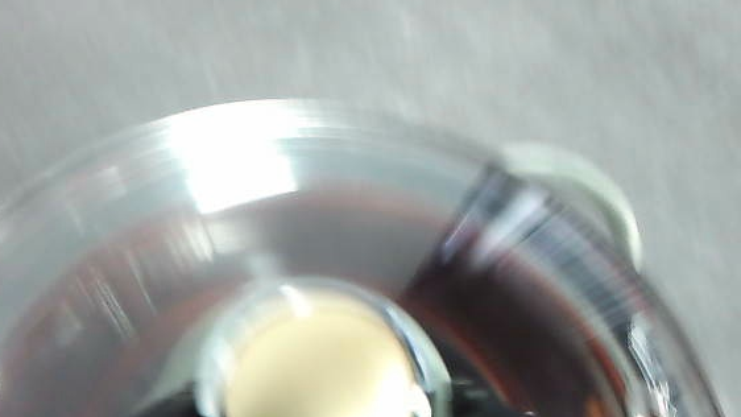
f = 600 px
Q1. Does this frame include the knob? Write 1 for yes and 0 for no.
A1. 1

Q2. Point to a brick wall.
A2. Brick wall not found

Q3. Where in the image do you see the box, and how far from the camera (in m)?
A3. Not in the image

